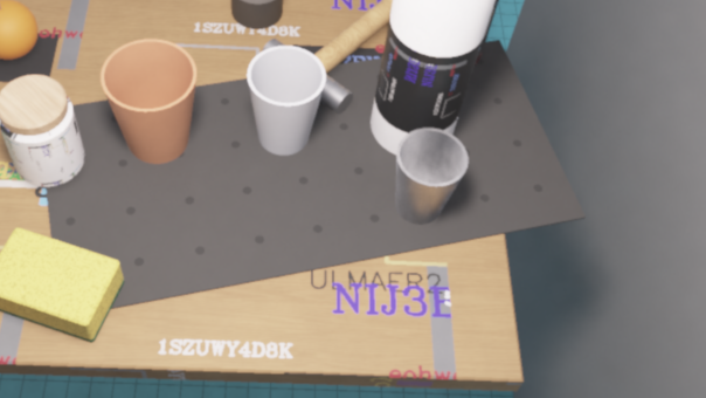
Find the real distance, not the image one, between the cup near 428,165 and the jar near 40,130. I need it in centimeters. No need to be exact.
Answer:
37cm
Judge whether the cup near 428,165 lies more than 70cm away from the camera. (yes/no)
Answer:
yes
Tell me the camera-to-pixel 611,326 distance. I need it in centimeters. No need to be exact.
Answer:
124cm
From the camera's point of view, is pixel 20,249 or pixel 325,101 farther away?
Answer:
pixel 325,101
